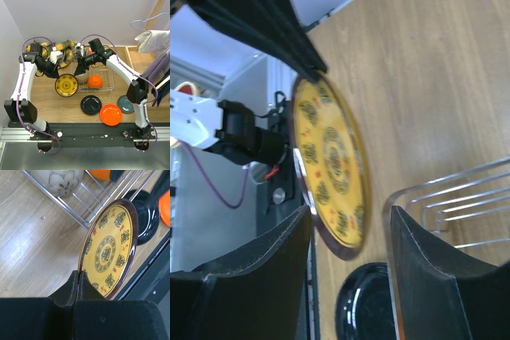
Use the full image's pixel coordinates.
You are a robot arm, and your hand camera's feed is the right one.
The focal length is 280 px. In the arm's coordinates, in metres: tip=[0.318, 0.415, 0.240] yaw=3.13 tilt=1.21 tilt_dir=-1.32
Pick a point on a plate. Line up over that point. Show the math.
Plate: pixel (331, 166)
Spot straight below the gripper: (465, 231)
Error right in the image ≈ -0.067 m
Error up in the image ≈ 0.051 m
Image right, in the arm's axes = (cos(yaw), sin(yaw)) = (cos(3.13), sin(3.13)) = (-1.000, 0.012)
Image up, in the arm's axes = (-sin(yaw), cos(yaw)) = (-0.012, -1.000)
Move = error right × image right + error up × image up = -0.067 × (-1.000, 0.012) + 0.051 × (-0.012, -1.000) = (0.066, -0.052) m
New position = tip + move = (0.318, 0.415) + (0.066, -0.052) = (0.384, 0.363) m
Length of the move = √(0.066² + (-0.052)²) = 0.084 m
Lined up to begin with (within 0.02 m)? 0.084 ≥ 0.02, so no
